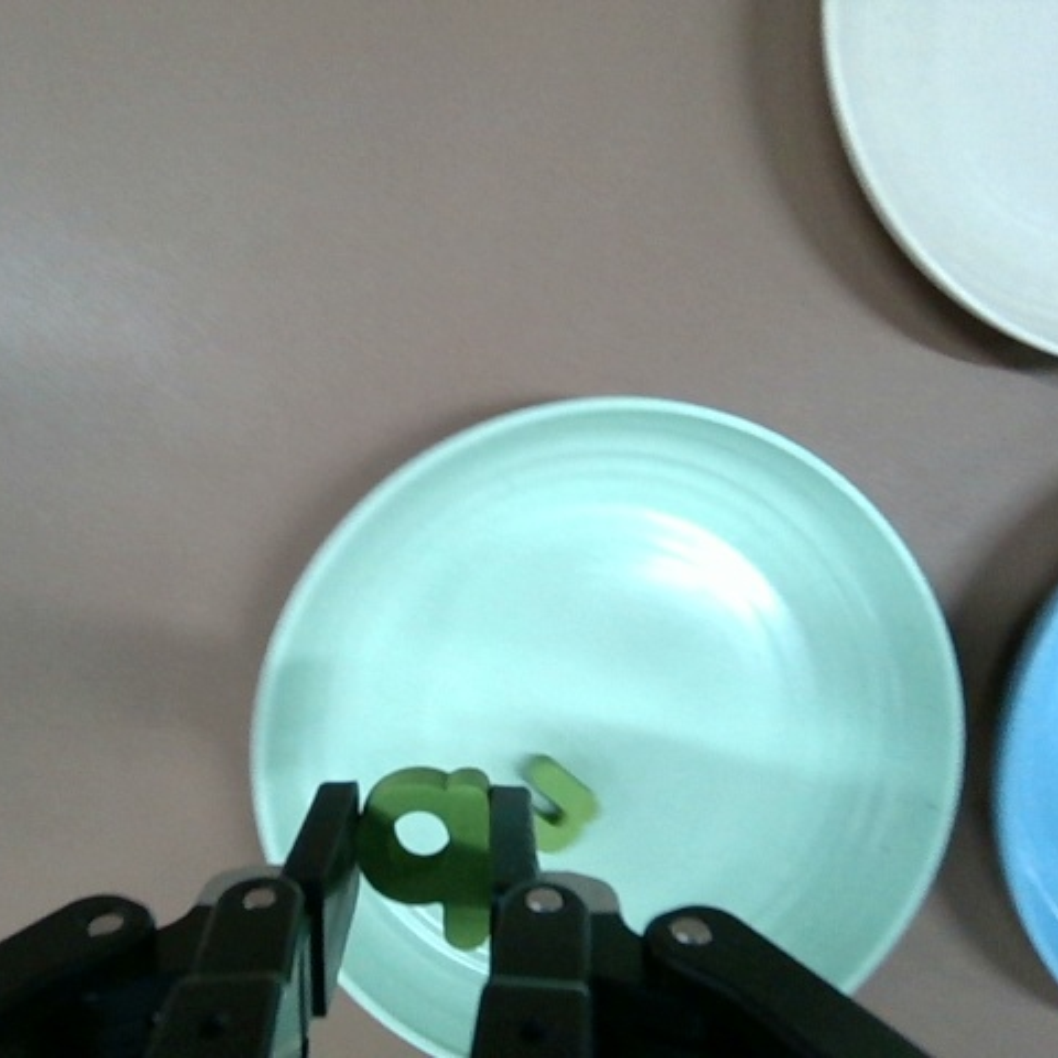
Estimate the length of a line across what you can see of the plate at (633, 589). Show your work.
Actual size ≈ 19.3 cm
Edges: (293, 590), (960, 740)
Size in pixels = √((960 − 293)² + (740 − 590)²) = 684 px
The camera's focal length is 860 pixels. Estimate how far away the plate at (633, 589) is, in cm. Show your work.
Depth = focal length × actual size ÷ size in pixels = 860 × 19.3 ÷ 684 = 24.3 cm
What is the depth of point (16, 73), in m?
0.236
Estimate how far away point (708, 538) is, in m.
0.253
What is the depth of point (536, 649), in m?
0.255
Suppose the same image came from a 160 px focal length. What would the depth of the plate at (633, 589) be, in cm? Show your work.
Depth = focal length × actual size ÷ size in pixels = 160 × 19.3 ÷ 684 = 4.5 cm
